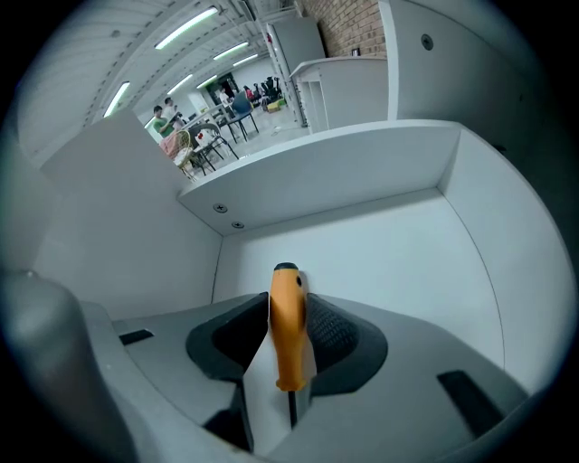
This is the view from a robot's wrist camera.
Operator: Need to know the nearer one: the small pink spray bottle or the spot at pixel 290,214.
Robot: No small pink spray bottle in view.
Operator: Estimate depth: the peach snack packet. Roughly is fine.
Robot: Peach snack packet not visible.
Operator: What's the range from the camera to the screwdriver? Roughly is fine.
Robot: Approx. 0.09 m.
